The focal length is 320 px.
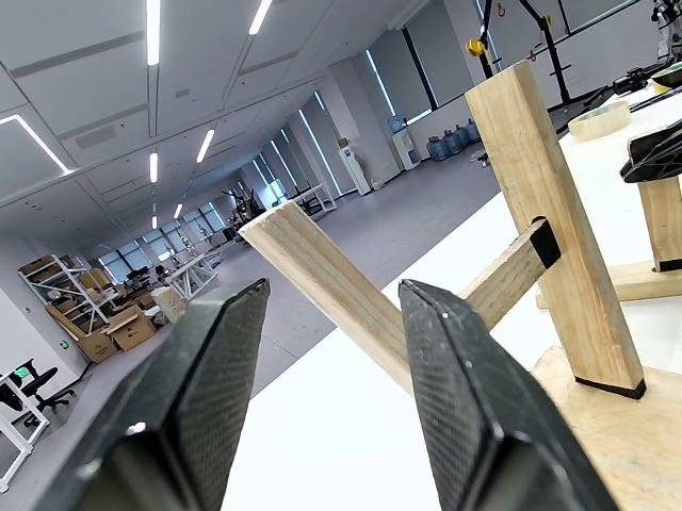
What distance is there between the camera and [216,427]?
0.065 meters

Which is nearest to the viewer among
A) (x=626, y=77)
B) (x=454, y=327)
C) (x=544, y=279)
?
(x=454, y=327)

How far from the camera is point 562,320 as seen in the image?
0.721 feet

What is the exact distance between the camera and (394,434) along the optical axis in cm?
29.4

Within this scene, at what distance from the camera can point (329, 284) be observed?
13.1 centimetres

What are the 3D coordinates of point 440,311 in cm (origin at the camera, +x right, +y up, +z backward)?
(2.3, -0.9, -7.3)

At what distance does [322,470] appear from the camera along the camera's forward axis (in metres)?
0.297

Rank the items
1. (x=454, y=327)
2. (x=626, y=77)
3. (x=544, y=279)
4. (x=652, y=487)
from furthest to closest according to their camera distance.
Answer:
(x=626, y=77) → (x=544, y=279) → (x=652, y=487) → (x=454, y=327)

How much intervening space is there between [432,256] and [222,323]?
0.574 meters

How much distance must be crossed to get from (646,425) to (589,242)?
0.109 meters

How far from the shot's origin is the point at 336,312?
13.5 centimetres

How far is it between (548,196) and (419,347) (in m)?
0.168

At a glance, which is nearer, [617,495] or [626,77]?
[617,495]

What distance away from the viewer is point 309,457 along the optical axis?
31.7 cm

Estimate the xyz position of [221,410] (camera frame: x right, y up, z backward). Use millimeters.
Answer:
(-25, -29, -67)

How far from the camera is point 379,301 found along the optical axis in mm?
139

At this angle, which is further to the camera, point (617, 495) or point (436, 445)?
point (617, 495)

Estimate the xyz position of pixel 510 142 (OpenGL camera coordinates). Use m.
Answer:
(0.106, 0.081, -0.201)

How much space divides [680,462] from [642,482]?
22 millimetres

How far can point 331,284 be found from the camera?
0.131 metres

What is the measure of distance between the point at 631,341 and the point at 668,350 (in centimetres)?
5.8

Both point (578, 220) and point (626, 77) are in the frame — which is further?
point (626, 77)

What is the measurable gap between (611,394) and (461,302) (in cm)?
21.0
